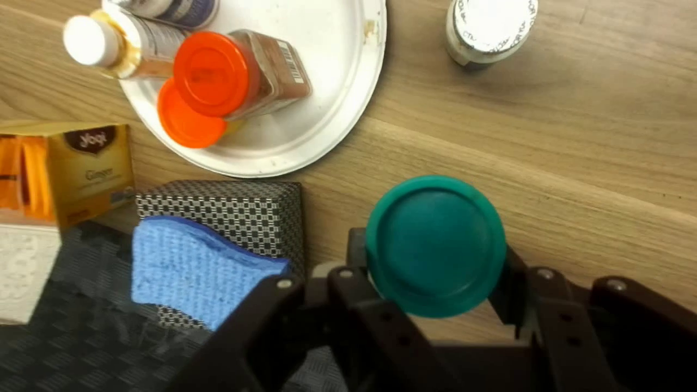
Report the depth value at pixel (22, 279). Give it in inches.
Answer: 11.6 in
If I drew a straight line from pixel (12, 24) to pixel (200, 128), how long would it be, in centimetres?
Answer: 22.3 cm
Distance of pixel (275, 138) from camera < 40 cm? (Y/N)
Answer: Y
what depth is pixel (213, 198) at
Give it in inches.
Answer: 11.2 in
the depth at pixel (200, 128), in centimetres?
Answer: 27.9 cm
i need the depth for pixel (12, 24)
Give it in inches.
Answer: 13.6 in
